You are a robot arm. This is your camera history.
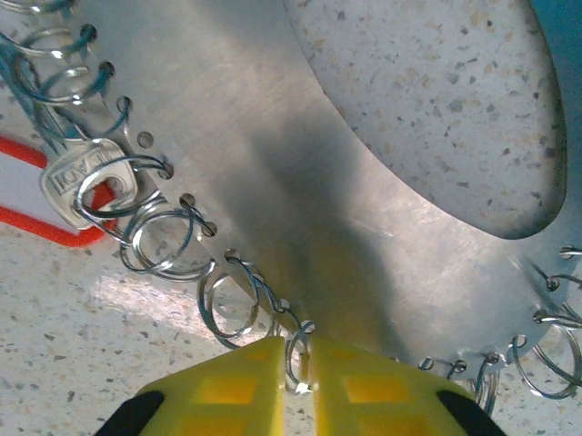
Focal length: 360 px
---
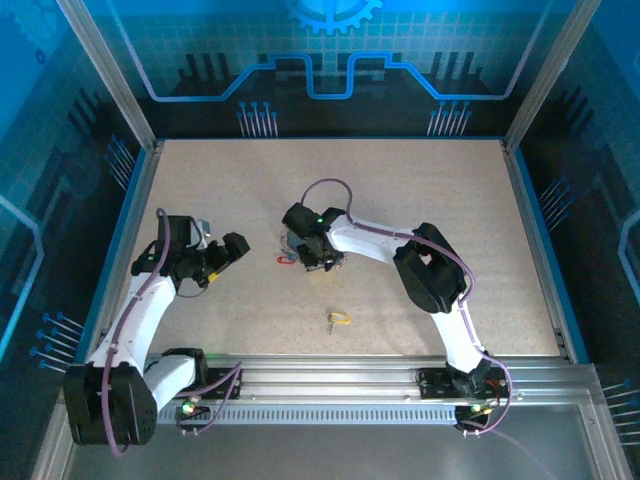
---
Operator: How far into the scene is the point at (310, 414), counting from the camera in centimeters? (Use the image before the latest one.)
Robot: 11.5 cm
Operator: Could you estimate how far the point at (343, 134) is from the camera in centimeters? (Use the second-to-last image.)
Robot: 9.5 cm
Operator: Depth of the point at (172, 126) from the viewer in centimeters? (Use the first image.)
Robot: 9.6 cm
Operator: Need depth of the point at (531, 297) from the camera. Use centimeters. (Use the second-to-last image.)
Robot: 10.1 cm
